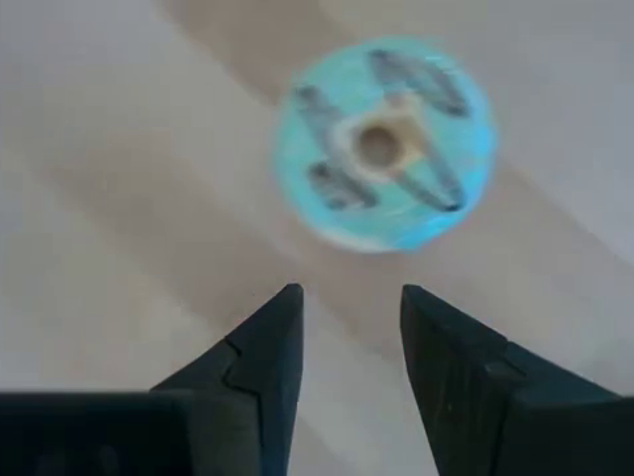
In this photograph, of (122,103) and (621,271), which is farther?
(122,103)

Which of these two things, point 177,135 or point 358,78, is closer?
point 358,78

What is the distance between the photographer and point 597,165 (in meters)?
0.172

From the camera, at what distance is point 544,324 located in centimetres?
17.2

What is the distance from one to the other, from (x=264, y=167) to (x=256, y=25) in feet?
0.207

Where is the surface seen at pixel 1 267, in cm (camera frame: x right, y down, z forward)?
(-14.6, 1.4, 19.7)

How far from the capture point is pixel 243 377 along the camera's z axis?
62 mm

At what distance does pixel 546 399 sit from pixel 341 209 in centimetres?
10.0

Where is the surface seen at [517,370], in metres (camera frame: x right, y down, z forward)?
(0.030, 0.020, 0.065)

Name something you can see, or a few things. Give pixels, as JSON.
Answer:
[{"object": "green iced donut", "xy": [385, 139]}]

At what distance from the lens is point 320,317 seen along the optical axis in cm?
18.1

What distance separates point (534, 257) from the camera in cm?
17.4

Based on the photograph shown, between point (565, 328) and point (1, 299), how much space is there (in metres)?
0.247

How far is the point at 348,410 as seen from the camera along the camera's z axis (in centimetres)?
17.9

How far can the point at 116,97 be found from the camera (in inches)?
7.64

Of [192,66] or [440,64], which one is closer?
[440,64]

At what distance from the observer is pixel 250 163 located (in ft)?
0.613

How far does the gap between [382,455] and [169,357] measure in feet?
0.326
